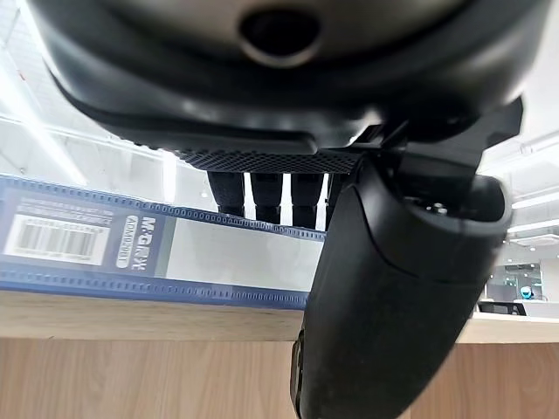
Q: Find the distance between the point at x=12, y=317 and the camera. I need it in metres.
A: 0.095
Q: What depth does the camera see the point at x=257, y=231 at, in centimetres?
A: 12.7
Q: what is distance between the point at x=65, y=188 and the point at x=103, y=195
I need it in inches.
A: 0.6
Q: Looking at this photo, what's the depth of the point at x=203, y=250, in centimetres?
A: 11.8
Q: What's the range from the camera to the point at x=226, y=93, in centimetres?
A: 5.3
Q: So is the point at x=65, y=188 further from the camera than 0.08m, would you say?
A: yes
